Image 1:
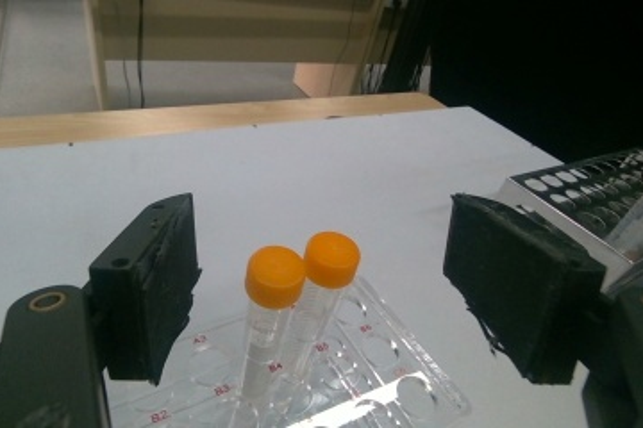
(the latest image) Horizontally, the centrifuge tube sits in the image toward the right.
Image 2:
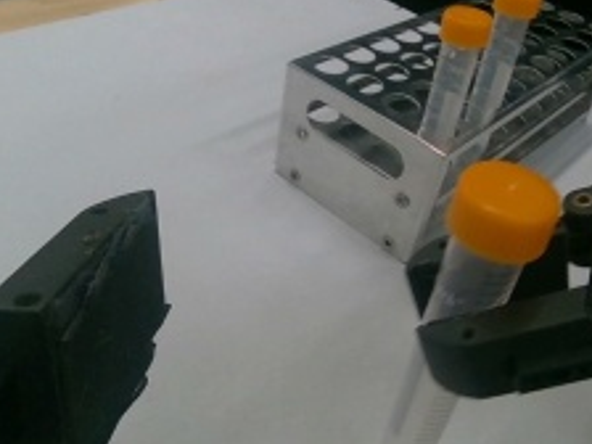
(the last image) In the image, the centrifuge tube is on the right.
